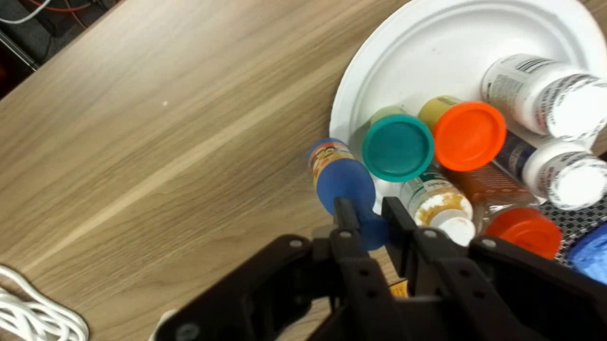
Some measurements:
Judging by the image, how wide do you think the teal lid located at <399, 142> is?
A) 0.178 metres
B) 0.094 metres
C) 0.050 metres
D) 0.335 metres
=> C
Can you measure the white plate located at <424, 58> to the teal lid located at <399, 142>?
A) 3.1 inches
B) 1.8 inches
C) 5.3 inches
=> A
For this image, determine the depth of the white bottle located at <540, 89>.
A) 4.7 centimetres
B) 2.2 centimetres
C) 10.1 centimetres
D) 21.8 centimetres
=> D
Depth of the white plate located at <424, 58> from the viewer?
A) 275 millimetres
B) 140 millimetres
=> A
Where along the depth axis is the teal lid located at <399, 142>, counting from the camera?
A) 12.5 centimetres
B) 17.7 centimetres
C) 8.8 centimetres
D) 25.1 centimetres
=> D
